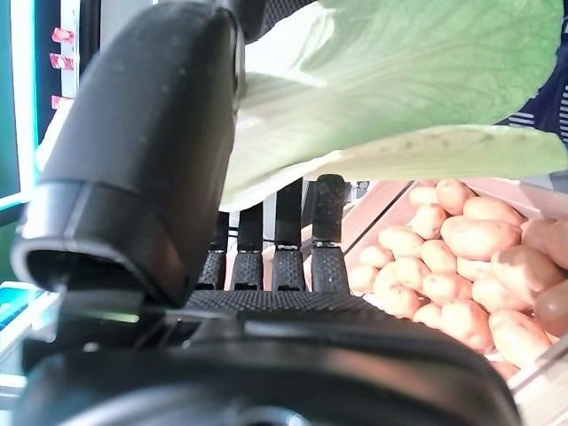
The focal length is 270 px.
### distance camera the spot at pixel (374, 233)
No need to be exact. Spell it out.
Fifty-eight centimetres.

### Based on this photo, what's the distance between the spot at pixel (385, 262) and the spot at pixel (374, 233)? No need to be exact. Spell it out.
Eight centimetres.

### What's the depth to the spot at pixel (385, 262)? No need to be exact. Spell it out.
Fifty-one centimetres.

